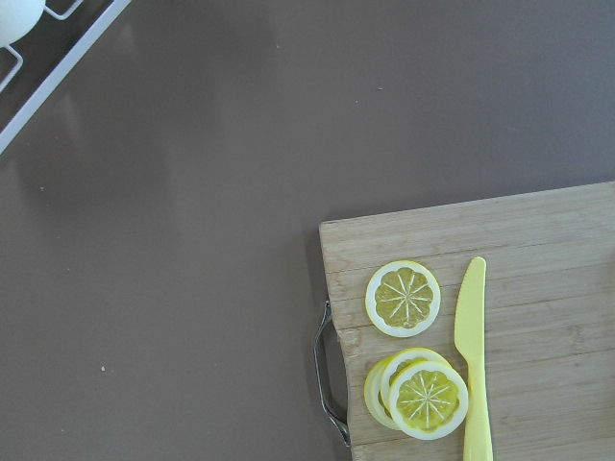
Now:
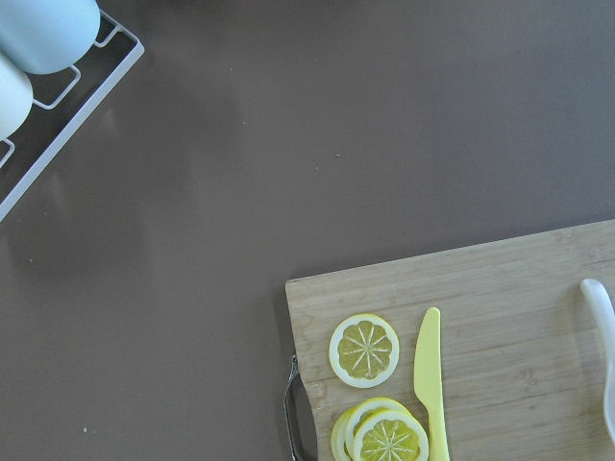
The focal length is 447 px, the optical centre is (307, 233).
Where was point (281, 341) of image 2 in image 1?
[312, 286]
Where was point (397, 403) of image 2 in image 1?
[436, 354]
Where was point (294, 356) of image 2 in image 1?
[327, 302]
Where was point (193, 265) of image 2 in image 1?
[219, 202]
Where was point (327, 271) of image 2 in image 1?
[364, 214]
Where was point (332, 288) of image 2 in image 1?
[372, 232]
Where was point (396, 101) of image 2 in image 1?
[448, 29]
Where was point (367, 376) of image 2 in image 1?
[405, 325]
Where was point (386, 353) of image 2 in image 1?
[427, 303]
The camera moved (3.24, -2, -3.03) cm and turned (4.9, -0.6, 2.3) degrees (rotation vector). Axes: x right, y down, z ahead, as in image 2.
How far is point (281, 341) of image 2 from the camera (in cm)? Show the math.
In image 1: (312, 286)
Lens distortion: small
With the camera's turn undone = (312, 286) rotated by (-4.9, 0.6, -2.3) degrees = (320, 325)
Disparity in x = 320 - 281 = 39 px
Pixels from centre = 320 - 307 = 13 px
Depth = (focal length * move right - pixels from centre * move ahead) / disparity = (447 * 3.24 - 13 * (-3.03)) / 39 = (1448.28 - (-39.39)) / 39 = 1487.67 / 39 = 38.1 cm
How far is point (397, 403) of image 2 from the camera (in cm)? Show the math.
In image 1: (436, 354)
Lens distortion: small
With the camera's turn undone = (436, 354) rotated by (-4.9, 0.6, -2.3) degrees = (450, 391)
Disparity in x = 450 - 397 = 53 px
Pixels from centre = 450 - 307 = 143 px
Depth = (focal length * move right - pixels from centre * move ahead) / disparity = (447 * 3.24 - 143 * (-3.03)) / 53 = (1448.28 - (-433.29)) / 53 = 1881.57 / 53 = 35.5 cm
